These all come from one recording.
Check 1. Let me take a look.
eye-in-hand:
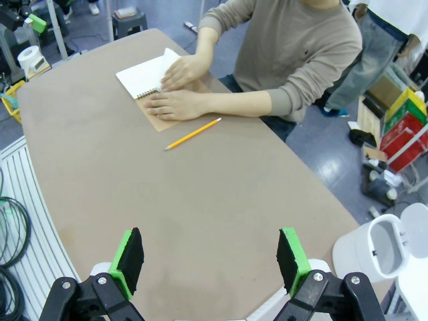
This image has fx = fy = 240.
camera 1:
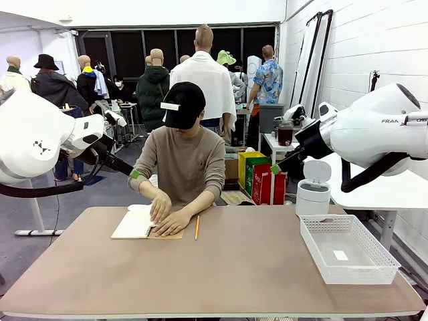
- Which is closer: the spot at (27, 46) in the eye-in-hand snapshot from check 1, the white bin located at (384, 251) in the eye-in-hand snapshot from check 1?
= white bin located at (384, 251) in the eye-in-hand snapshot from check 1
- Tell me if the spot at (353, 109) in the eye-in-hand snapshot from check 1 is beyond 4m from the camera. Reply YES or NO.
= NO
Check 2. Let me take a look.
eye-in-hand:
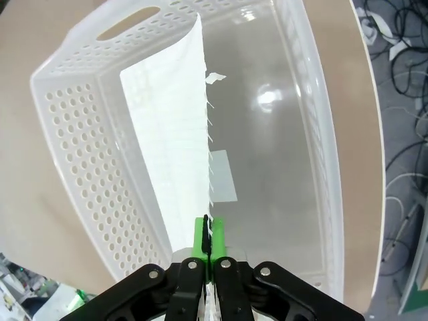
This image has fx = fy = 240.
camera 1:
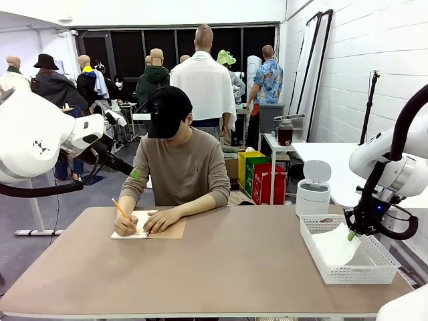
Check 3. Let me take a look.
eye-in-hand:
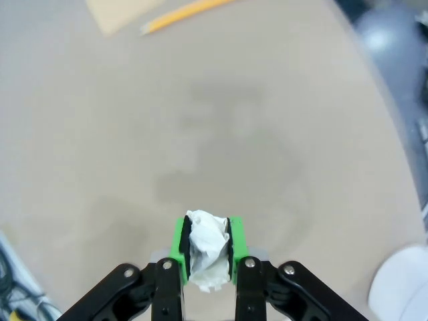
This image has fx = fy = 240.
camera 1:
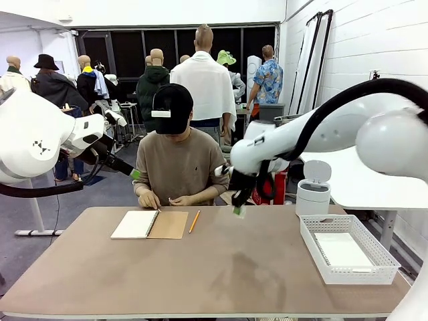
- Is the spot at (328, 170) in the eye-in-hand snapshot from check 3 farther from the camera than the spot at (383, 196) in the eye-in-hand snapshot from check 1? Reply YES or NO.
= NO
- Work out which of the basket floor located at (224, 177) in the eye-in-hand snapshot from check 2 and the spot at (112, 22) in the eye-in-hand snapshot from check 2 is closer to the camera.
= spot at (112, 22) in the eye-in-hand snapshot from check 2
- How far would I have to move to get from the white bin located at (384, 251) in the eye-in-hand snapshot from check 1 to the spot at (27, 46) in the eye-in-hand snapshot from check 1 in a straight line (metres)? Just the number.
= 2.89
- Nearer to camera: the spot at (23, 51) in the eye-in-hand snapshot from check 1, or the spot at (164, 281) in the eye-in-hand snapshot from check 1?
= spot at (164, 281) in the eye-in-hand snapshot from check 1
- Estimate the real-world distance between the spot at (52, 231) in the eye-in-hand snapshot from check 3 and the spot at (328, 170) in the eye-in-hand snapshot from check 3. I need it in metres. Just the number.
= 0.38
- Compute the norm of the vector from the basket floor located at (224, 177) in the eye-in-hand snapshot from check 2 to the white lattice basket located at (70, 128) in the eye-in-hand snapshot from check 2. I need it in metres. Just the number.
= 0.15
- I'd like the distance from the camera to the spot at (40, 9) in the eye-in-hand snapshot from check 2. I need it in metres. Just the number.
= 0.21
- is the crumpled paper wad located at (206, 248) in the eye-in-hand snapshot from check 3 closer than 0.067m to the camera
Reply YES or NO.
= NO
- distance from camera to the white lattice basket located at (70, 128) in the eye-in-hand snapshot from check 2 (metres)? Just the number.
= 0.19
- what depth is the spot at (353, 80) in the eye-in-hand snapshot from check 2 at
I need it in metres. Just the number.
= 0.15
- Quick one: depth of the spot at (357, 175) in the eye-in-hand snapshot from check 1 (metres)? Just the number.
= 1.77
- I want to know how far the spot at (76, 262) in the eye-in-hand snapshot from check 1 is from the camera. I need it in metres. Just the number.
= 0.42
